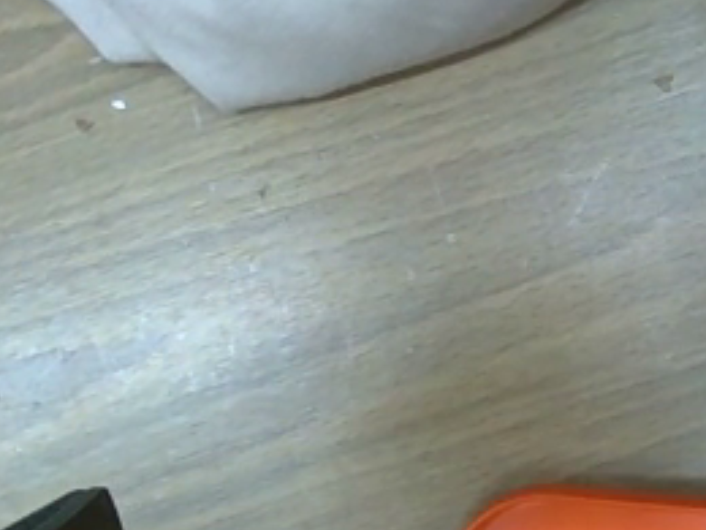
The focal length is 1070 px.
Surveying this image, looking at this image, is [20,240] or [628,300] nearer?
[628,300]

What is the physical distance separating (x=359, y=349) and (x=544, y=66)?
0.074 m

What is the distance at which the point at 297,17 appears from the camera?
216 millimetres

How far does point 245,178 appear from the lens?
24.4 centimetres

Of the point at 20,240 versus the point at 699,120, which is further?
the point at 20,240

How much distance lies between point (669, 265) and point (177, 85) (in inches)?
4.56

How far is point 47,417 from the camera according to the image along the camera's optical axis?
25.1 centimetres

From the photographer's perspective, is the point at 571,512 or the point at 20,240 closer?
the point at 571,512

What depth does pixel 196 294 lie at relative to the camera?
24.6 cm

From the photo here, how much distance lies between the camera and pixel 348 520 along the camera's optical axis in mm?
239

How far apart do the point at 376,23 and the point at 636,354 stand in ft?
0.291

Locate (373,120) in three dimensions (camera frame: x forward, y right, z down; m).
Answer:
(0.240, 0.005, -0.031)

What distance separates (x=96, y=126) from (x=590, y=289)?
0.117m

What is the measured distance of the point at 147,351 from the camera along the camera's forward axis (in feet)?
0.812

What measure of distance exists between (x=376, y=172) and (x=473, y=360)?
0.047 metres

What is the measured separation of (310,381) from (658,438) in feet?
0.258

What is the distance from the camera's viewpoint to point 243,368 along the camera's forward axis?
24.4 cm

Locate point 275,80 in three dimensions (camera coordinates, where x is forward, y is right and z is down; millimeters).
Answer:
(230, -16, -38)

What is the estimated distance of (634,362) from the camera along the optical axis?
9.01 inches

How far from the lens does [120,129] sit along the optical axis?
0.817 feet

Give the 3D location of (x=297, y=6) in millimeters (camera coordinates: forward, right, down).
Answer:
(215, -10, -49)
